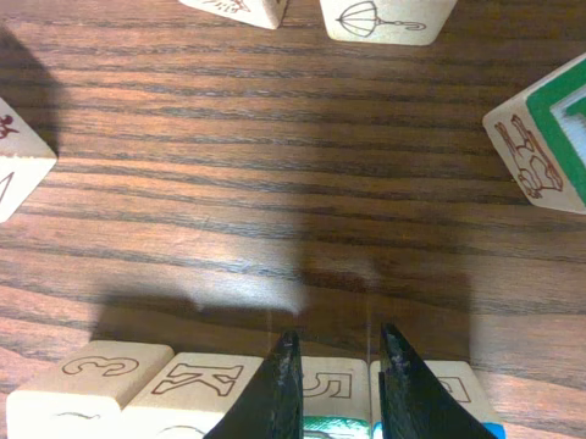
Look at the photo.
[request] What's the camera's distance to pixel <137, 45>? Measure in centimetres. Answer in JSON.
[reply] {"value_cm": 12.0}
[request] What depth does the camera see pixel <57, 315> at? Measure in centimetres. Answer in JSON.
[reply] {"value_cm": 13.5}
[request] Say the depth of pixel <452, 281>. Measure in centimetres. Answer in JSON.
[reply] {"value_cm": 11.2}
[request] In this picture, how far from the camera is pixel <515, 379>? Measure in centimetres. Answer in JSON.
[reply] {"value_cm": 11.2}
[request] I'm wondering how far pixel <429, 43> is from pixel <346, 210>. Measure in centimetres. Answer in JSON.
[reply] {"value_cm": 5.1}
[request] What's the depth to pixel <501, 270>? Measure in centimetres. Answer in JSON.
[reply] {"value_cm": 10.9}
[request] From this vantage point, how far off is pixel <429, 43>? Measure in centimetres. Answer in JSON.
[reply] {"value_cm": 10.4}
